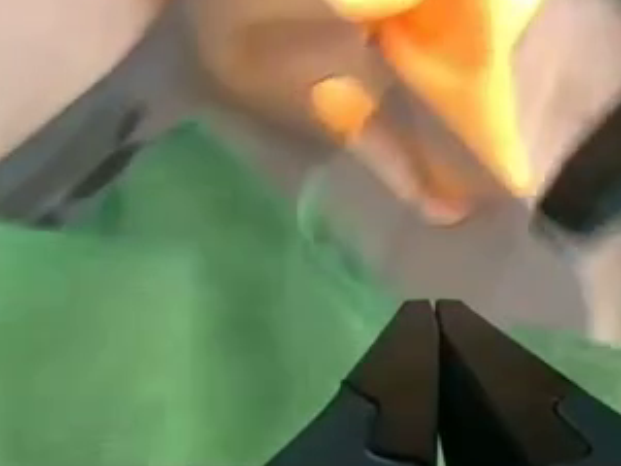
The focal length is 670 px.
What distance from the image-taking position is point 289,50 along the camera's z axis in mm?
247

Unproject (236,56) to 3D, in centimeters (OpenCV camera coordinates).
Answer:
(-2.6, -6.3, 23.9)

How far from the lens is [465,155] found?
0.892 feet

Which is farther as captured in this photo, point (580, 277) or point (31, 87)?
point (580, 277)

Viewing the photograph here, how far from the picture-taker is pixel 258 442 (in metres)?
0.188

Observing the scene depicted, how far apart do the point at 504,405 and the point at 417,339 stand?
0.78 inches

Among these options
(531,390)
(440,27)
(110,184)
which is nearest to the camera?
(531,390)

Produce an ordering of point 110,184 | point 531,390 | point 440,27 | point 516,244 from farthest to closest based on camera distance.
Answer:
point 516,244
point 440,27
point 110,184
point 531,390

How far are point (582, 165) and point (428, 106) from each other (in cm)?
18.7

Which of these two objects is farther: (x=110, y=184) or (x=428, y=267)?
(x=428, y=267)

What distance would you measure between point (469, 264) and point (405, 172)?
49mm

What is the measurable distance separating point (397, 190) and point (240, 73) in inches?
3.14

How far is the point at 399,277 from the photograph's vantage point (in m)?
0.260

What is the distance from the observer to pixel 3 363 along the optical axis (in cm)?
16.0

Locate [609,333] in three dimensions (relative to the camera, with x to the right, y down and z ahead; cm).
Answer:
(14.8, 5.0, 32.1)

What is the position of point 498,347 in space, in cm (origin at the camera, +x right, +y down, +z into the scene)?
(2.4, 1.5, 8.4)

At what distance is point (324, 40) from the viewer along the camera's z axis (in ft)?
0.828

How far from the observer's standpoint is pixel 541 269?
1.013 ft

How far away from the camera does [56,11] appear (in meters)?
0.220

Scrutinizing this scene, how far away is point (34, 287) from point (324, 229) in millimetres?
110

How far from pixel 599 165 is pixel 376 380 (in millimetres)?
41

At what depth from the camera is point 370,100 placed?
265 mm

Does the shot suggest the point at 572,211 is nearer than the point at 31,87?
Yes
